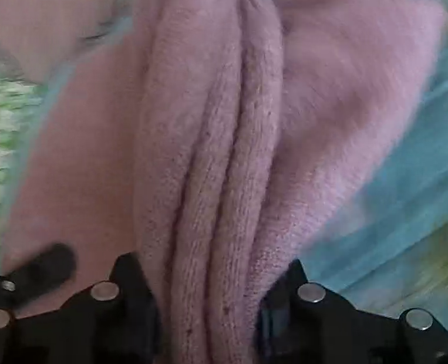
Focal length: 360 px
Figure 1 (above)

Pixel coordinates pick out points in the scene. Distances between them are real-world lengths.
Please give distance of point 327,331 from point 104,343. about 0.047 metres
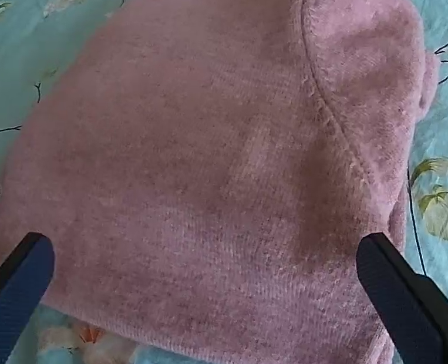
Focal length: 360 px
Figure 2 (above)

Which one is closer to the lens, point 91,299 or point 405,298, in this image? point 405,298
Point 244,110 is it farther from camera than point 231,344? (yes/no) yes
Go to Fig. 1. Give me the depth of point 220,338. about 0.079 metres
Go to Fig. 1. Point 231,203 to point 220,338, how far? about 0.033 metres
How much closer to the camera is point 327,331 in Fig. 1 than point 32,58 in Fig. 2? 0.259 metres
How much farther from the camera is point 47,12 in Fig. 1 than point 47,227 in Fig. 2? 0.188 metres
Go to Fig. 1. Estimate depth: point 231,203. about 0.085 metres
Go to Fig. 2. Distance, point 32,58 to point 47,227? about 0.251 metres
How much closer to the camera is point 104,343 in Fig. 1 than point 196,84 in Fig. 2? 0.102 metres
